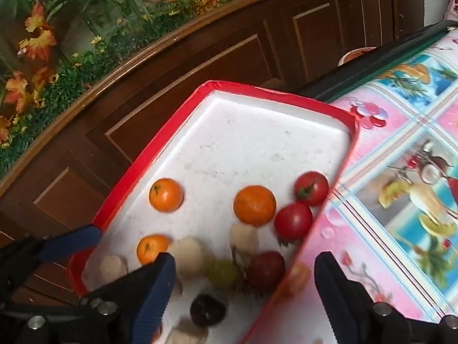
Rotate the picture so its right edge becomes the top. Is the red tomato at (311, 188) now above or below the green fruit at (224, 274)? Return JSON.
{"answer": "above"}
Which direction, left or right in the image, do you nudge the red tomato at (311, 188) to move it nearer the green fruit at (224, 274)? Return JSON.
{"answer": "left"}
